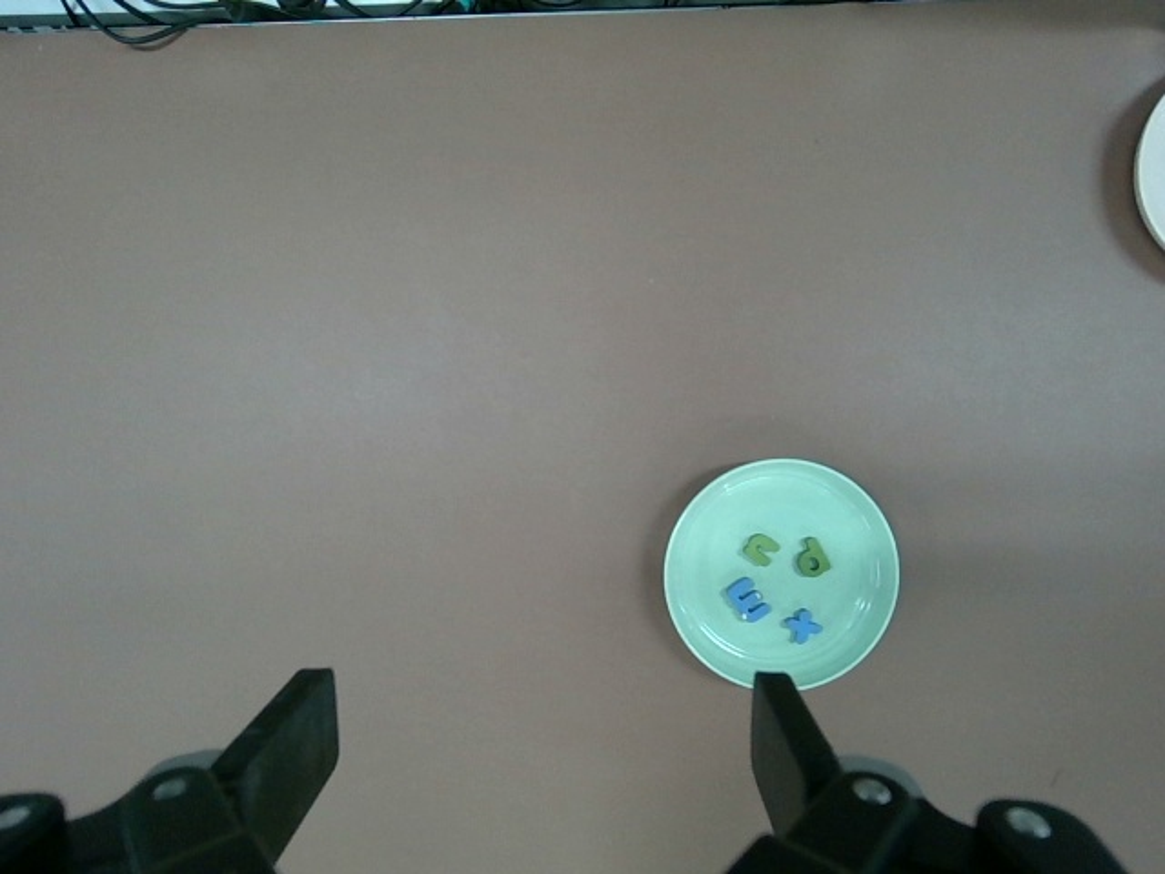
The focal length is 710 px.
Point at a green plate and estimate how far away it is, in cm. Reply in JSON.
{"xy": [741, 629], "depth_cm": 61.9}
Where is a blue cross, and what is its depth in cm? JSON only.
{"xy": [798, 623], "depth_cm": 61.3}
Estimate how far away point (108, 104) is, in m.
0.622
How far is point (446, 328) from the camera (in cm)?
62.2
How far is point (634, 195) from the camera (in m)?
0.616
